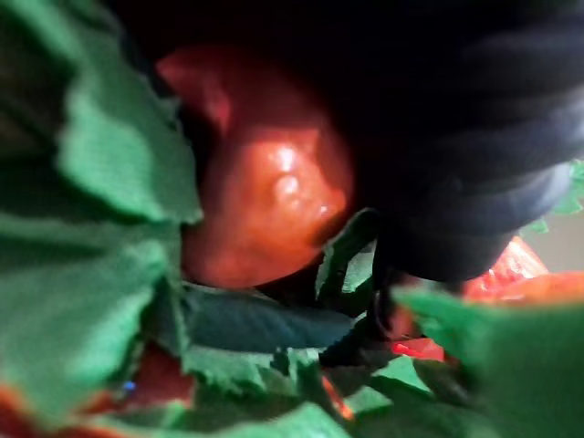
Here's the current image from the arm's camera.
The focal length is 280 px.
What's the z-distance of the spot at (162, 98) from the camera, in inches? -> ~3.0in
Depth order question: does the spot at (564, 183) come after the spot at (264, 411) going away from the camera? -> yes
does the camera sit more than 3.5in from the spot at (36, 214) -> no
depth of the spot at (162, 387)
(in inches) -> ~1.9in
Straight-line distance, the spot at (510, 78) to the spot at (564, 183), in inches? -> ~2.1in
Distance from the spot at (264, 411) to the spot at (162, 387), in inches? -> ~0.7in
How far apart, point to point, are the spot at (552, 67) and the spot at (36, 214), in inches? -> ~3.8in
